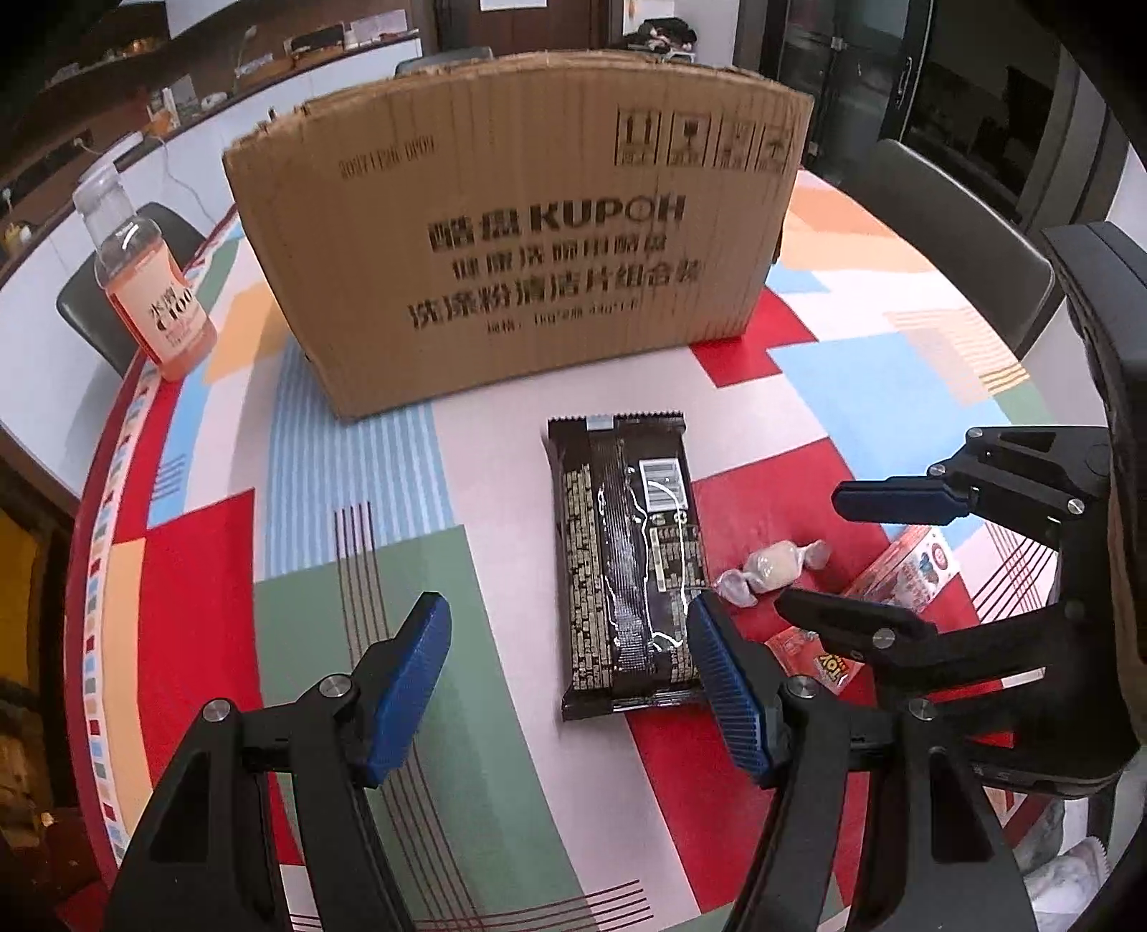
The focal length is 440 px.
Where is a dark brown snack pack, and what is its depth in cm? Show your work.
Position in the image: (626, 566)
Edges: (558, 570), (704, 561)
Apparent span = √((704 - 558)² + (570 - 561)²) = 146 px
Real span ≈ 5.5 cm
Depth = focal length × real span / apparent span = 440 × 5.5 / 146 = 16.6 cm
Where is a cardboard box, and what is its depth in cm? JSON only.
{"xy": [522, 237], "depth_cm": 14.8}
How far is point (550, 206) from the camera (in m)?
0.14
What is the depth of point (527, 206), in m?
0.14
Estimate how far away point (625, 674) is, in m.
0.14
